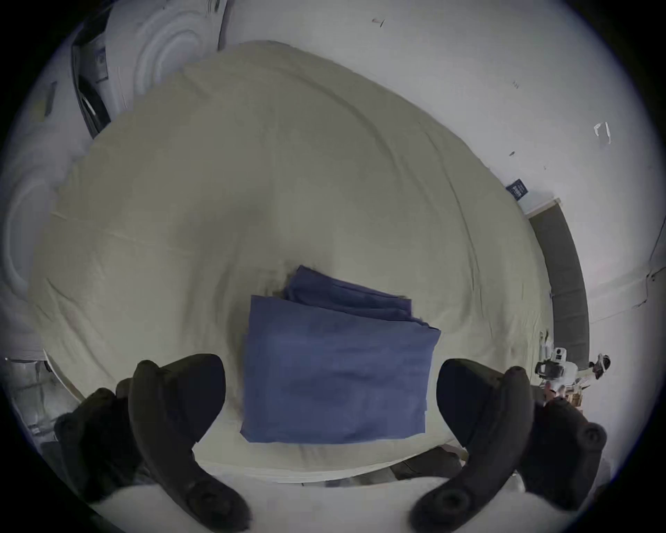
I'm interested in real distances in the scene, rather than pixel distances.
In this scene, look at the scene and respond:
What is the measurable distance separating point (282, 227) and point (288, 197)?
4.5cm

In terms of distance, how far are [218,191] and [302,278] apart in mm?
152

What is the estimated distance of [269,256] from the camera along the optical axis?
212 millimetres

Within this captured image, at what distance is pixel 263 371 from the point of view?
13.9 centimetres

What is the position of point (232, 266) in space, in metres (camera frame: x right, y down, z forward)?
(-0.109, -0.001, 0.194)

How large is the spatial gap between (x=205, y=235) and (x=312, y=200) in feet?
0.465

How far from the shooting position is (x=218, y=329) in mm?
173

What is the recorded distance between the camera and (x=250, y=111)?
25.6 cm

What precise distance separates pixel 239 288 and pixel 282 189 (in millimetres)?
137

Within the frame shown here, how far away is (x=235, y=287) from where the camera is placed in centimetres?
19.1

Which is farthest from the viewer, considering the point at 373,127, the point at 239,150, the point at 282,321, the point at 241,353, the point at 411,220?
the point at 373,127

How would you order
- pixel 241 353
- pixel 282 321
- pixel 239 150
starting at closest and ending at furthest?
pixel 282 321 → pixel 241 353 → pixel 239 150

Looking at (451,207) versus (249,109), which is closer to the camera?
(249,109)

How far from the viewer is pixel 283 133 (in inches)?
10.51

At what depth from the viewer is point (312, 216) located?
0.245 meters

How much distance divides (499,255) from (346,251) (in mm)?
528

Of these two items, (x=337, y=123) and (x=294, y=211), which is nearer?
(x=294, y=211)

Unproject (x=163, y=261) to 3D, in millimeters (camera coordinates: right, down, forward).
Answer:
(-186, -7, 164)

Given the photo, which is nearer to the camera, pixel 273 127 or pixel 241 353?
pixel 241 353

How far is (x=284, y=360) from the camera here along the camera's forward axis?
0.142 m

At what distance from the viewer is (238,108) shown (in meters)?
0.248

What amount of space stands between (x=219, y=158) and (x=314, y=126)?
180 mm

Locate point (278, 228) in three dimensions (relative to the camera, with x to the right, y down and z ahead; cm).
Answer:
(-6.5, -4.7, 22.4)
